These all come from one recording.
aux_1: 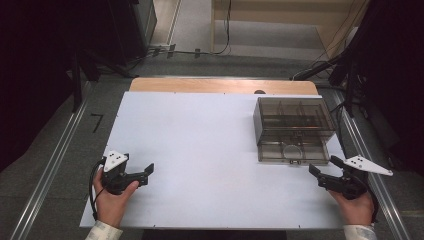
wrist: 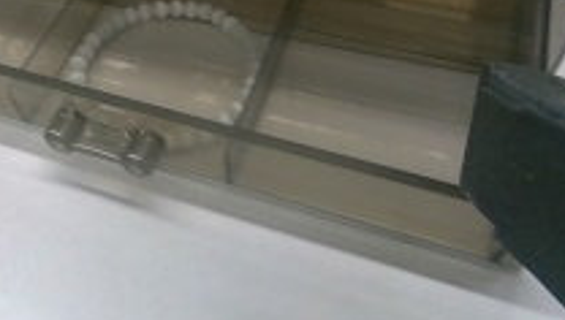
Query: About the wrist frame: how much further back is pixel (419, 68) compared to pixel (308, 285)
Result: 4.3 centimeters.
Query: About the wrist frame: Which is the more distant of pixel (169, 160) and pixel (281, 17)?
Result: Pixel (281, 17).
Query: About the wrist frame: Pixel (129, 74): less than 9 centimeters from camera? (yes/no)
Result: No.
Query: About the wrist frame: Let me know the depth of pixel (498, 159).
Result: 9.4 centimeters.
